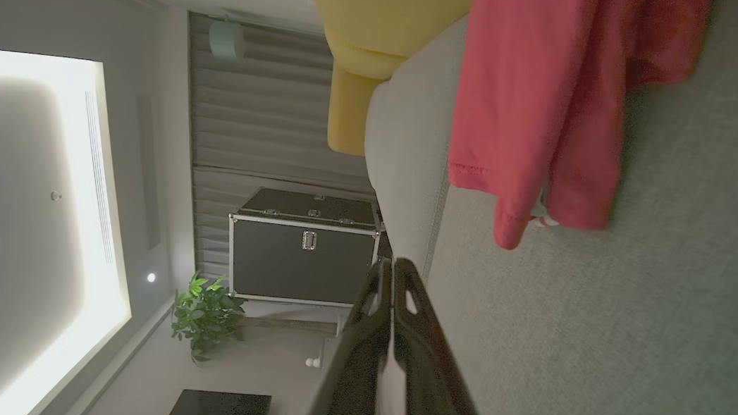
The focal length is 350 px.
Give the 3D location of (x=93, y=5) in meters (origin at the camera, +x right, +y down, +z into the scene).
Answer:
(-1.882, -1.381, 2.535)

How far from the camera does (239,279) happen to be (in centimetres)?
281.2

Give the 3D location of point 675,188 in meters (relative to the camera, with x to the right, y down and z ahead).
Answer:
(0.116, -0.008, 0.123)

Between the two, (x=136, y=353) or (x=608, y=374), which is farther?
(x=136, y=353)

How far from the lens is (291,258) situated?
2789 mm

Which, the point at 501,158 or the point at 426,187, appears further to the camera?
the point at 426,187

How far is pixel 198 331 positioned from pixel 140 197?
1.354 m

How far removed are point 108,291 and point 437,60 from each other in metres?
3.575

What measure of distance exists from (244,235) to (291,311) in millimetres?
1520

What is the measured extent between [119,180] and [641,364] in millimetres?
3670

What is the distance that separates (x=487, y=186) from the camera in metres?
0.238

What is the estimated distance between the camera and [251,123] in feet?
11.814

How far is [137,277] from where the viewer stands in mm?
3411

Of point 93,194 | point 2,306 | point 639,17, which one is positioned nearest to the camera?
point 639,17

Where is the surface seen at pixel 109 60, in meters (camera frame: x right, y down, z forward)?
(-1.938, -1.093, 2.768)

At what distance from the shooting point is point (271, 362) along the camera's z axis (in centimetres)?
323.3

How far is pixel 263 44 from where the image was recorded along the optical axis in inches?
134.61

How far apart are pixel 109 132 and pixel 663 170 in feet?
11.546

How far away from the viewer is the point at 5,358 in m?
2.185

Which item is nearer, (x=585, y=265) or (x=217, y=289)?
(x=585, y=265)

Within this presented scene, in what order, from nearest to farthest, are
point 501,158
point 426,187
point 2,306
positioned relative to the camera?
point 501,158, point 426,187, point 2,306

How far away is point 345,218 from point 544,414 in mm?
2804

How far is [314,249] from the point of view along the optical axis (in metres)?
2.779
